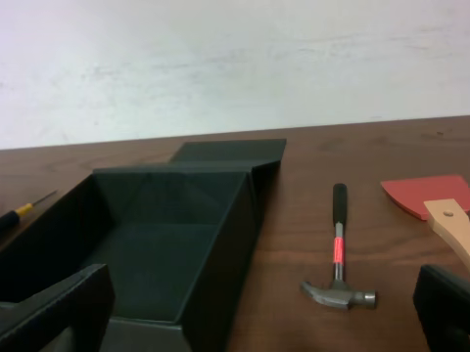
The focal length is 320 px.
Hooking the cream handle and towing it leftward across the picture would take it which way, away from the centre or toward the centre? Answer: toward the centre
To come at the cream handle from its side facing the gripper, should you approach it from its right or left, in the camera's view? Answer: left
